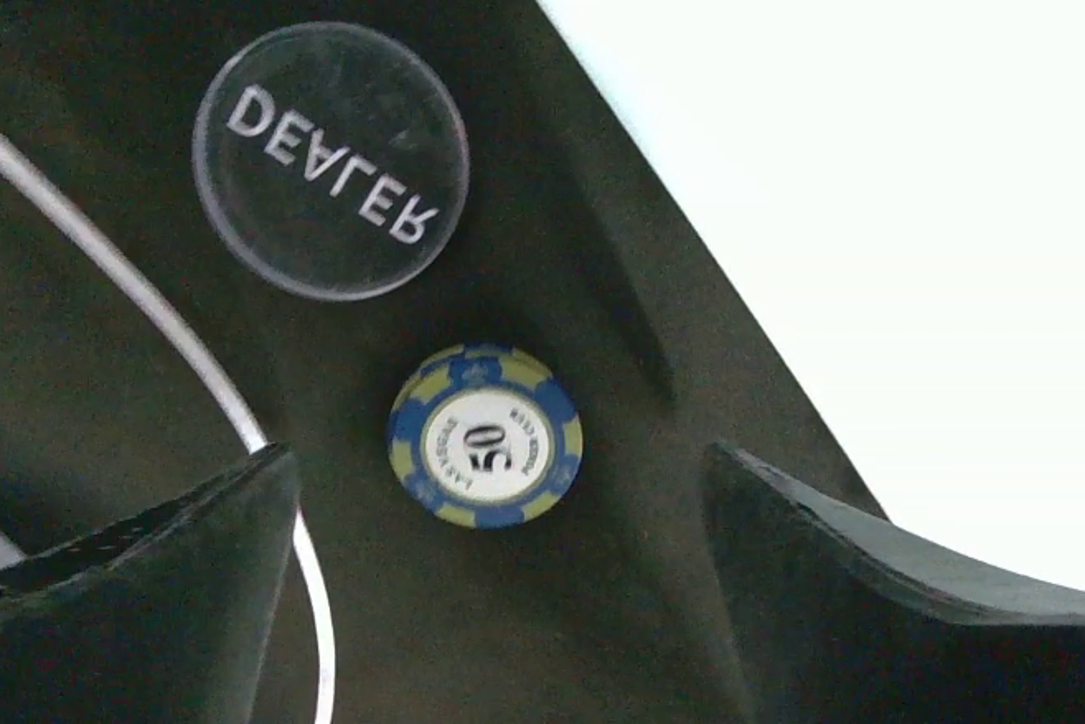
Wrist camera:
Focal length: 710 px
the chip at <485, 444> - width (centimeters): 4.1
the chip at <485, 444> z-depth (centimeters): 15.0
